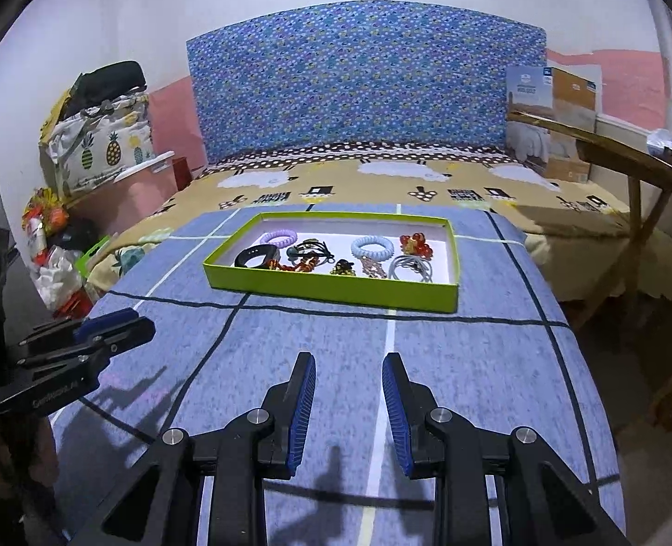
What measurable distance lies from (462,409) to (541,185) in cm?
104.4

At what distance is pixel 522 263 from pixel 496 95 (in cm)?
135.4

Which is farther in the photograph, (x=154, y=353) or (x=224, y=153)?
(x=224, y=153)

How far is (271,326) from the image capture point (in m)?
0.258

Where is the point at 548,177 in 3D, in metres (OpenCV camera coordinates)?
(0.909, -0.431, 0.930)

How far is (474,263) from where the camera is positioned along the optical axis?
315 mm

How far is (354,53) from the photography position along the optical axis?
1.104m

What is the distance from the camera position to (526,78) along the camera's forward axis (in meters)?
0.846

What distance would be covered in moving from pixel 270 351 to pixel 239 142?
4.938 feet

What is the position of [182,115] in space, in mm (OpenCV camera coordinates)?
(-893, -928, 1304)

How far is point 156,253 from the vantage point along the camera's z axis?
428 millimetres

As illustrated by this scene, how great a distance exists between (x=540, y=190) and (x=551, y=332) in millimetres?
855

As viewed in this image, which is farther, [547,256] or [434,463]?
[547,256]

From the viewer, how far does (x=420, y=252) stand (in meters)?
0.323

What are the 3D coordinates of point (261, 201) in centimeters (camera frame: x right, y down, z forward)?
(-21.5, -20.8, 78.7)

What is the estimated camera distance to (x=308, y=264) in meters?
0.330

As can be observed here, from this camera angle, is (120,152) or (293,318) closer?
(293,318)

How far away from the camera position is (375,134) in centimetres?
133.7

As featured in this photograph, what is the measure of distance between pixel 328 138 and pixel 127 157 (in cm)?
97.8

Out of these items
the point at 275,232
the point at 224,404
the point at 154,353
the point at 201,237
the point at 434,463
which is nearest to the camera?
the point at 434,463

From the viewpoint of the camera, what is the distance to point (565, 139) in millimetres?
825

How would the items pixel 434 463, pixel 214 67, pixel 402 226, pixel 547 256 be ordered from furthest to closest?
pixel 214 67, pixel 547 256, pixel 402 226, pixel 434 463

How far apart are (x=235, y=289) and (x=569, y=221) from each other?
0.763 m
